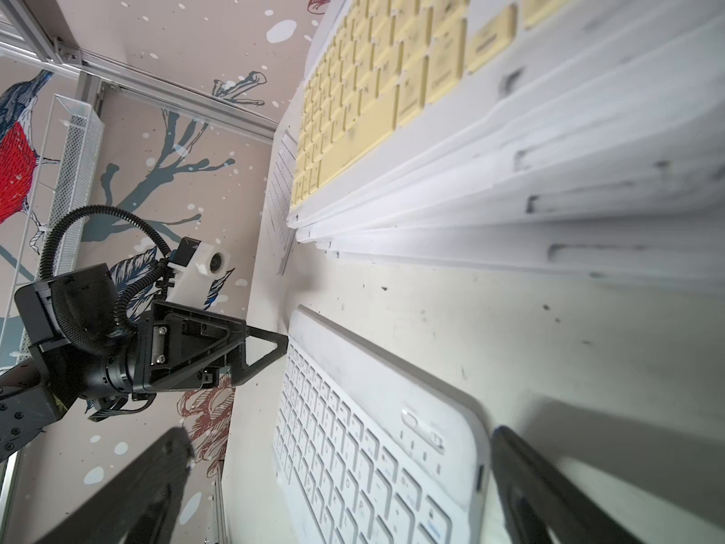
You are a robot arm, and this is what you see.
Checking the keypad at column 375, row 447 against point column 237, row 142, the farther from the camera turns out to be point column 237, row 142.
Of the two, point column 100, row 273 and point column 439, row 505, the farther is point column 100, row 273.
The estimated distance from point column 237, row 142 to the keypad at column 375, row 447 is 0.713 m.
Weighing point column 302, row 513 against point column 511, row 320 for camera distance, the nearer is point column 511, row 320.
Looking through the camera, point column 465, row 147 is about 0.093 m away.
